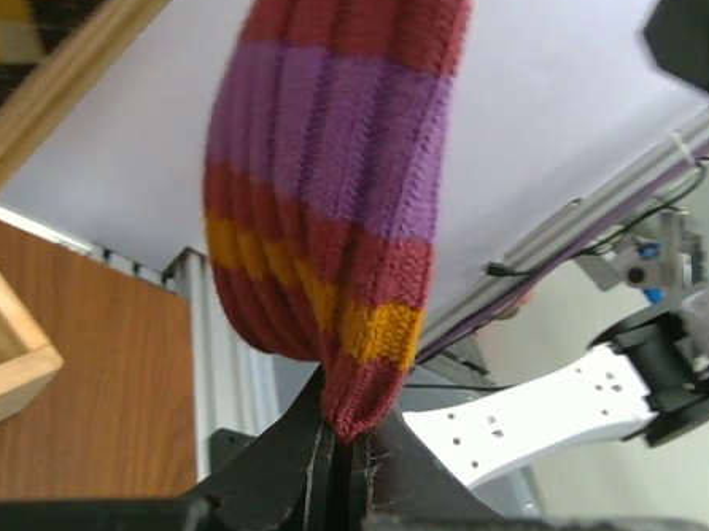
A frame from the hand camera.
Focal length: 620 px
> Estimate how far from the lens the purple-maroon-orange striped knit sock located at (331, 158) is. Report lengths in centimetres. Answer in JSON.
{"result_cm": 10.0}
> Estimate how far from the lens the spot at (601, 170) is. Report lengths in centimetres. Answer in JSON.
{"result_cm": 65.0}
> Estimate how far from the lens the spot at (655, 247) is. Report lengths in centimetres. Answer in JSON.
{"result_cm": 75.2}
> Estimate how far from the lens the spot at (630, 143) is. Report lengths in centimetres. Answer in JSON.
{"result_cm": 63.2}
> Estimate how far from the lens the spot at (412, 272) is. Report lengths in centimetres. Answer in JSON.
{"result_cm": 9.4}
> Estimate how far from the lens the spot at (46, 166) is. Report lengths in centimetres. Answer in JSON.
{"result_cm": 51.1}
